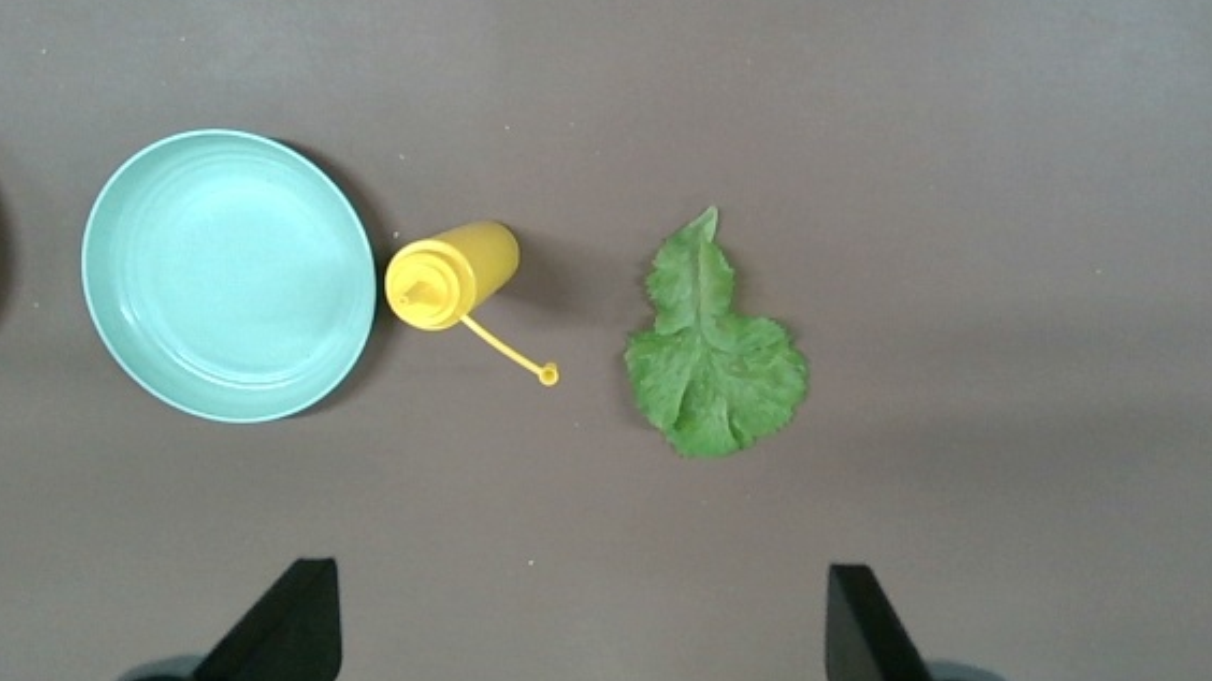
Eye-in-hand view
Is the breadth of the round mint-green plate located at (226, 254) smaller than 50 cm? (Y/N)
Y
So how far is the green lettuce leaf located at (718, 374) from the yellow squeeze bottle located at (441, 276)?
Approximately 22.2 cm.
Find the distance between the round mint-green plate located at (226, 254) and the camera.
Somewhere near 56.5 cm.
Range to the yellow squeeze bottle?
Around 41.8 cm.
